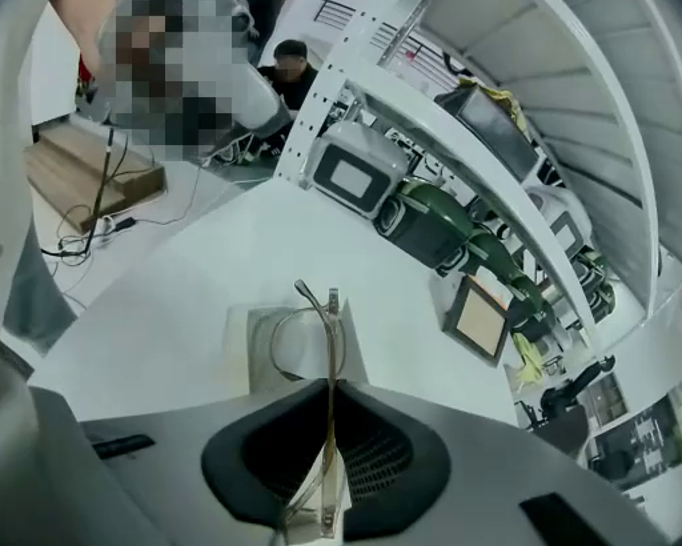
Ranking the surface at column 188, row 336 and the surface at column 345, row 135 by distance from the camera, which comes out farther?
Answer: surface at column 345, row 135
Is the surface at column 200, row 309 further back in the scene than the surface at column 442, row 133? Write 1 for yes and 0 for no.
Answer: 0
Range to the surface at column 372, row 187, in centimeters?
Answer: 61.2
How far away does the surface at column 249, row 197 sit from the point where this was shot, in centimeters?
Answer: 27.9
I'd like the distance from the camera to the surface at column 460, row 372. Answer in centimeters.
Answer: 25.8
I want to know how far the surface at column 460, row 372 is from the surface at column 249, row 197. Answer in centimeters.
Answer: 41.3
